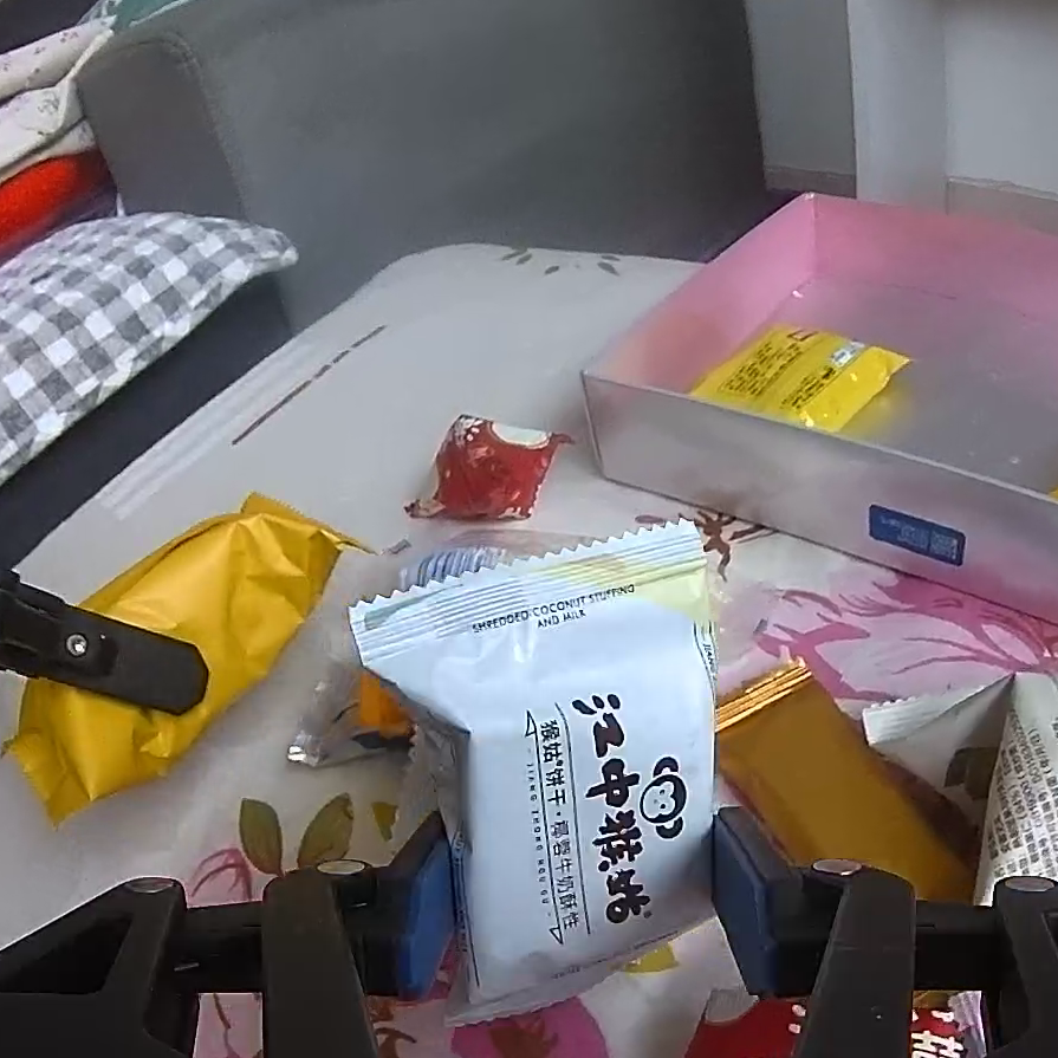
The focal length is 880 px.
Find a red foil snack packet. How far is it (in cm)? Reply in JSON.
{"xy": [492, 468], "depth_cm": 29.8}
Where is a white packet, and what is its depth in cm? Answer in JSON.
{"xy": [551, 682], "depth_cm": 11.9}
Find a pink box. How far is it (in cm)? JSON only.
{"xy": [1024, 330], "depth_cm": 35.7}
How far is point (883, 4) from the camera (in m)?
0.67
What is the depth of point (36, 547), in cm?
38.6
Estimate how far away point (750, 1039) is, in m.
0.16
